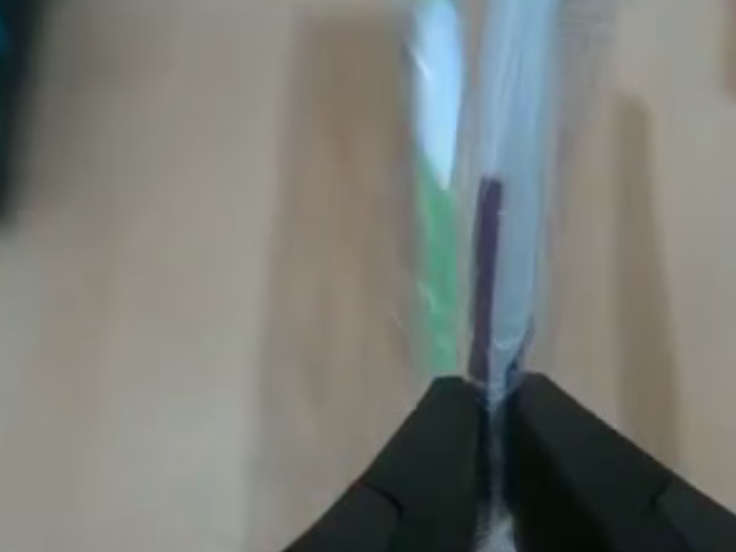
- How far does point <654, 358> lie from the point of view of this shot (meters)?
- 0.190 m
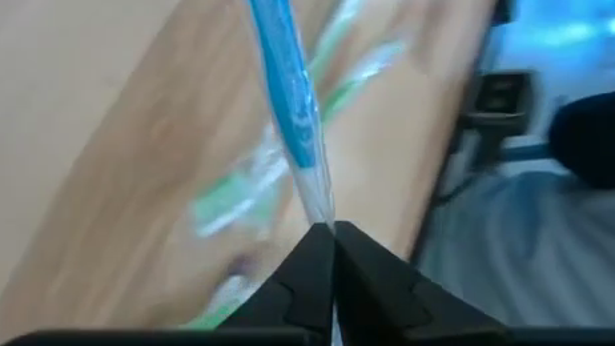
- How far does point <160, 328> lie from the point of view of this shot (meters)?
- 0.188 m
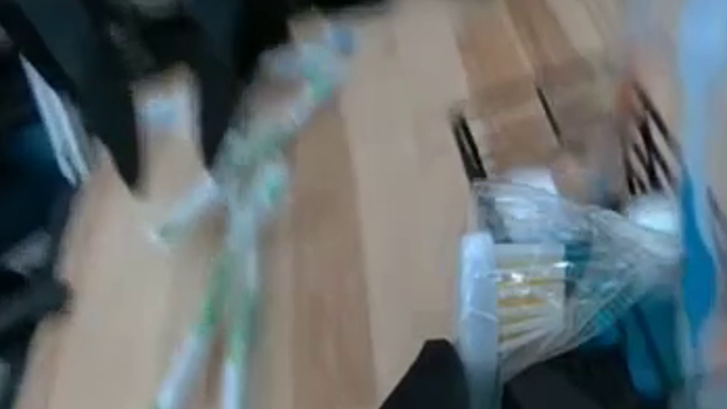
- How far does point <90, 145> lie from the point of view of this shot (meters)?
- 0.600 m
